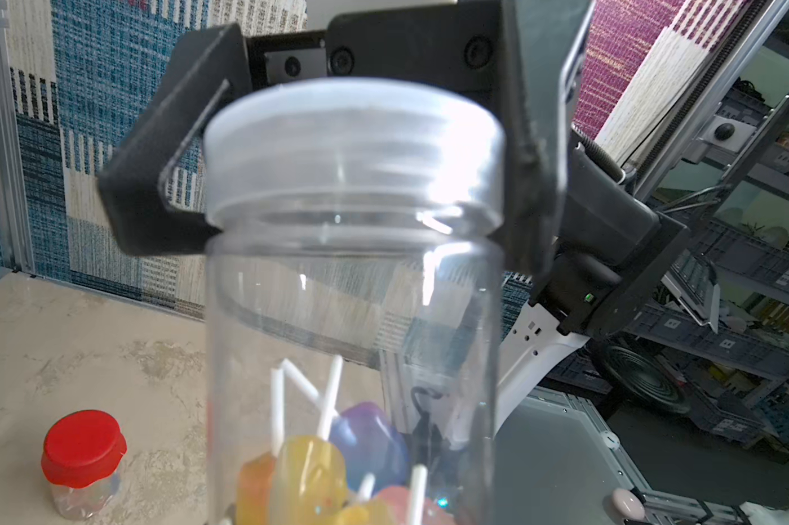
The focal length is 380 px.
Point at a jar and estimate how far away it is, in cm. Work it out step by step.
Position in the image: (85, 446)
Opposite edges: (70, 414), (101, 508)
Size in pixels = sqrt((101 - 70)^2 + (508 - 414)^2) = 99 px
True size: about 10.5 cm
Distance = focal length * true size / size in pixels = 380 * 10.5 / 99 = 40.3 cm
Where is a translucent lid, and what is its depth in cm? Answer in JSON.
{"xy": [382, 125], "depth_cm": 5.4}
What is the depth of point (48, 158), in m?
0.619
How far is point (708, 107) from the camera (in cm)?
56.5
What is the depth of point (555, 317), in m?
0.417
